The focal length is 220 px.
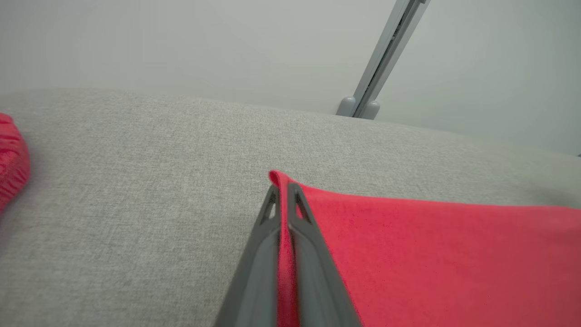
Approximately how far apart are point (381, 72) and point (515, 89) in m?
0.411

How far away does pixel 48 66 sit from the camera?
0.462 meters

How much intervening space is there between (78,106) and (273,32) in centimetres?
39.0

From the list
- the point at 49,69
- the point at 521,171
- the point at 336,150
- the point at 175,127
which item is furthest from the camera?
the point at 49,69

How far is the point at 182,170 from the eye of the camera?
165 millimetres

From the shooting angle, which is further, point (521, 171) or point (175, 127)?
point (521, 171)

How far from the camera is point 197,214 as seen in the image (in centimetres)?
14.2

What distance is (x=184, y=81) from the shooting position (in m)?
0.521

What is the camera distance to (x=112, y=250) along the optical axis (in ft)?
0.386

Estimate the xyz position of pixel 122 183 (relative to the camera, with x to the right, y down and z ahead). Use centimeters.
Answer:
(-11.3, 0.6, 14.7)

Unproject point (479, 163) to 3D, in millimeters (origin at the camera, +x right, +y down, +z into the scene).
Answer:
(235, -14, 270)

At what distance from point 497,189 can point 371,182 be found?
157mm

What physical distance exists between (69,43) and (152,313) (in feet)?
2.037

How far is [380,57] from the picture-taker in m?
0.526

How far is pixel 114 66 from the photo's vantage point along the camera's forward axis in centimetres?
48.0

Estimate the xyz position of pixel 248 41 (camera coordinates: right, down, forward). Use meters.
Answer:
(-0.091, -0.284, 0.470)

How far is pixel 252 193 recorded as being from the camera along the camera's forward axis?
16.3cm

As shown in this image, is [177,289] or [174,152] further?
[174,152]

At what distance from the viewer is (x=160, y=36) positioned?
1.465 feet

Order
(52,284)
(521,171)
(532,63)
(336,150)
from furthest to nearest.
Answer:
(532,63)
(521,171)
(336,150)
(52,284)

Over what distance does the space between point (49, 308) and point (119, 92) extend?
20.6 centimetres

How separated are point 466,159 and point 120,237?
352mm

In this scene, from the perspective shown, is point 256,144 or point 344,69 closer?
point 256,144
